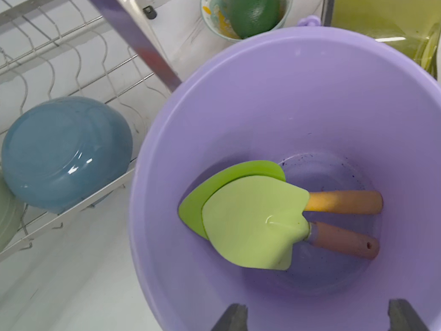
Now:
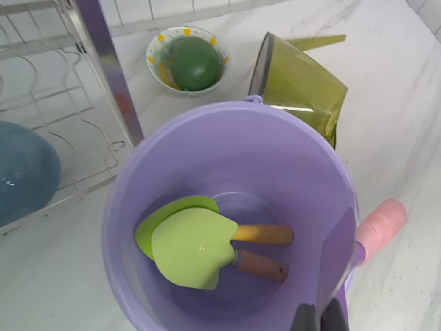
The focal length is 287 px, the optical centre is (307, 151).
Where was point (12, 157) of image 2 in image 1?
[82, 131]
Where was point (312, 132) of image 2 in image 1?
[395, 56]
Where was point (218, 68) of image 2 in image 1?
[280, 4]
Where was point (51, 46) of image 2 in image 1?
hidden
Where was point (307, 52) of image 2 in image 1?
out of view
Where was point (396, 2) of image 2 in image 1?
out of view
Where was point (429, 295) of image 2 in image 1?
out of view
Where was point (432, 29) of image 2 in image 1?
out of view
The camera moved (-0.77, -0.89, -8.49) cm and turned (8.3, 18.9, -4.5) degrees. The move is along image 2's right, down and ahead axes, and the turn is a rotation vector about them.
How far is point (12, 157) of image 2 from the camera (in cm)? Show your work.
Match in image 1: (82, 131)
Lens distortion: small
Without the rotation = (82, 131) rotated by (-8.3, -18.9, 4.5) degrees = (-130, 143)
Shift in x = -130 − 12 = -142 px
Pixels from centre = -130 − 307 = -437 px
Depth = (focal length × move right − pixels from centre × move ahead) / shift = (287 × (-0.77) − (-437) × (-8.49)) / (-142) = (-220.99 − 3710.13) / (-142) = -3931.12 / (-142) = 27.7 cm
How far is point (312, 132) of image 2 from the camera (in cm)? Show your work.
Match in image 1: (395, 56)
Lens distortion: small, but non-square pixels can throw off triangulation
Estimated depth ≈ 28.8 cm
